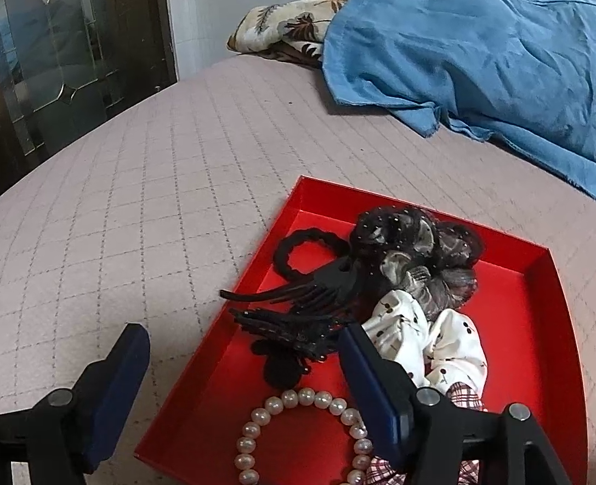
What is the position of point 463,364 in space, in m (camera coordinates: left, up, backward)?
(-0.095, -0.067, -0.165)

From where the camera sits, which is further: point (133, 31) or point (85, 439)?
point (133, 31)

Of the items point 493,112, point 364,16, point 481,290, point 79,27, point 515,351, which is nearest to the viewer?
point 515,351

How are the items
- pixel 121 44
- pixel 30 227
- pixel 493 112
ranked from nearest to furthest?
1. pixel 30 227
2. pixel 493 112
3. pixel 121 44

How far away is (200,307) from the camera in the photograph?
21.6cm

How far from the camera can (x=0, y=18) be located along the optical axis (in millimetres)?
381

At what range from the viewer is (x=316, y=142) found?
1.345 ft

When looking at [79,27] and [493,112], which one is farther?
[79,27]

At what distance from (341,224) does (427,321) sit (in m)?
0.124

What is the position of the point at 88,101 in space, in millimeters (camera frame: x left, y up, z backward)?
(558, 391, -728)

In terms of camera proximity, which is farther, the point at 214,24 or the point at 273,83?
the point at 214,24

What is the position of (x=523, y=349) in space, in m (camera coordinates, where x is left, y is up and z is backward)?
(-0.174, -0.078, -0.204)

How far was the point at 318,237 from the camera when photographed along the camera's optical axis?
26.3 centimetres

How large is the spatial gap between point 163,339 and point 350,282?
12.1cm

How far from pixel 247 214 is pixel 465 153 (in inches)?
13.50

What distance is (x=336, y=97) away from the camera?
455mm

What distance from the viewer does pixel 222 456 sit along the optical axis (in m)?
0.141

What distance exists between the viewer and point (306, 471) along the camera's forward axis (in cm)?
14.0

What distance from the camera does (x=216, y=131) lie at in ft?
1.385

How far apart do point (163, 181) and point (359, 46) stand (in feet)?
1.377

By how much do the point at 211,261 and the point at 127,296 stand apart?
69 millimetres

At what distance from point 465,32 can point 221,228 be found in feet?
1.871

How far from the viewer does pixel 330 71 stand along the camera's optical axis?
0.508m
